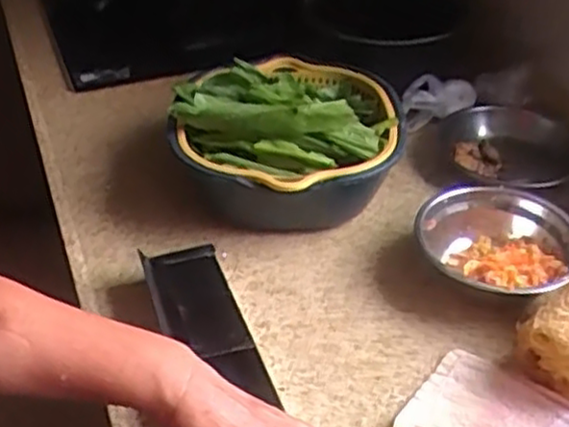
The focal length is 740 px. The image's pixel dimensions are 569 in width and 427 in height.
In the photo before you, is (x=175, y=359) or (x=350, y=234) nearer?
(x=175, y=359)

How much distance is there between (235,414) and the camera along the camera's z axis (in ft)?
1.452

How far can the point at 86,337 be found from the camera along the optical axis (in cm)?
42.8

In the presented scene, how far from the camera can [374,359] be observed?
62.6 cm

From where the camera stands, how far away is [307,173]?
2.299ft

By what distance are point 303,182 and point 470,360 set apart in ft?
0.708

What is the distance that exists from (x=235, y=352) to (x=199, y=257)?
122mm

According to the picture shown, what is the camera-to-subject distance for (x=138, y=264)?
2.294ft

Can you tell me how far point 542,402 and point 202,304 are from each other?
11.50 inches

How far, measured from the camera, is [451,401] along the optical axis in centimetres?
59.3

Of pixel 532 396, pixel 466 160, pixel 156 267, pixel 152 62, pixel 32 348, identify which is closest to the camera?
pixel 32 348

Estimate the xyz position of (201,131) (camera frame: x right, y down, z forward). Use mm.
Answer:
(-83, -82, 737)

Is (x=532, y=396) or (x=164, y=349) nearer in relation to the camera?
(x=164, y=349)

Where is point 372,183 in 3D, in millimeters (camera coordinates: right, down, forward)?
(84, -29, 705)

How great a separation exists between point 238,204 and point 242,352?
17.0cm

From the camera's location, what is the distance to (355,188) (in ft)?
2.294

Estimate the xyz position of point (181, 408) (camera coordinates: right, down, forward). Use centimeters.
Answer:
(-6.1, 11.5, 42.8)

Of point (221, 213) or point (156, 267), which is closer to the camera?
point (156, 267)

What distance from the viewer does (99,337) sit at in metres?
0.430

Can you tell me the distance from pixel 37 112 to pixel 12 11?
12.29 inches

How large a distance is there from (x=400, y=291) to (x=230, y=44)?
602mm

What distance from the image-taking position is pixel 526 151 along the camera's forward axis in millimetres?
861

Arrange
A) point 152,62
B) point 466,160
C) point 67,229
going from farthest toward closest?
point 152,62 > point 466,160 > point 67,229
